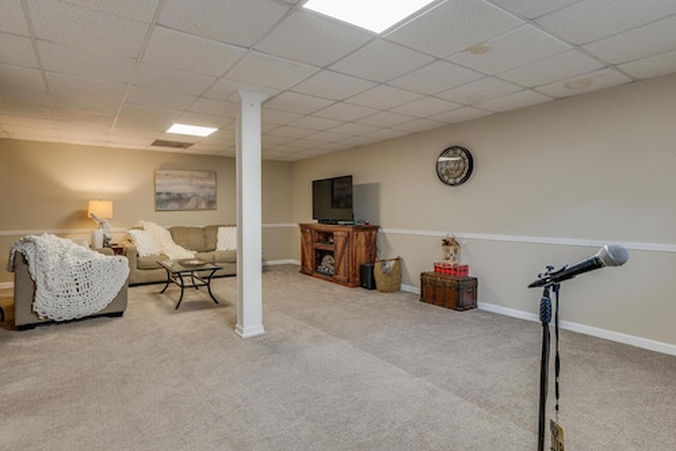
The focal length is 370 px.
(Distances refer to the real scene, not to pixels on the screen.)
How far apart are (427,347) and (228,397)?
5.85 feet

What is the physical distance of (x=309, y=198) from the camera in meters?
7.88

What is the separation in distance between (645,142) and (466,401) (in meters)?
2.83

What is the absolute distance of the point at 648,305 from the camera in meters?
3.44

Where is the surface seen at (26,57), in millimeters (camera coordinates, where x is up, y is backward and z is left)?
(1258, -2591, 2335)

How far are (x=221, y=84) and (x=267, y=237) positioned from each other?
5.14m

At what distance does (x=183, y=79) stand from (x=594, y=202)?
3.99m

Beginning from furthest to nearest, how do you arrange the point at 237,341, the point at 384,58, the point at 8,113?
the point at 8,113 > the point at 237,341 > the point at 384,58

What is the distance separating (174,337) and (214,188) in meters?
4.44

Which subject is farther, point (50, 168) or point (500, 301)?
point (50, 168)

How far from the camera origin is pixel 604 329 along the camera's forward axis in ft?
12.1

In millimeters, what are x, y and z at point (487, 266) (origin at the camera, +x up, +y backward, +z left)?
(-486, -4668, -1792)

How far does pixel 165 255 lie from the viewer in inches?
237

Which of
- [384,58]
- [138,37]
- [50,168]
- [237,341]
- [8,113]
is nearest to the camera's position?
[138,37]

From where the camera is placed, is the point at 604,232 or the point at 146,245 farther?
the point at 146,245

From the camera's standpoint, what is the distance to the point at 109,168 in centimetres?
633

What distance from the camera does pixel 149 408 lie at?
87.9 inches

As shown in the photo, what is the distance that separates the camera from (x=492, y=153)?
15.0 feet

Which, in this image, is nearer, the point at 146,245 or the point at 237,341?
the point at 237,341

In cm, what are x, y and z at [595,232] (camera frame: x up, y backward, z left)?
(-6, -374, -245)

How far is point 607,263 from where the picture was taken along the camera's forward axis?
1.27 meters

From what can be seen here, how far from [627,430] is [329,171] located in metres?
5.77

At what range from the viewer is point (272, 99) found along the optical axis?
3.73 m
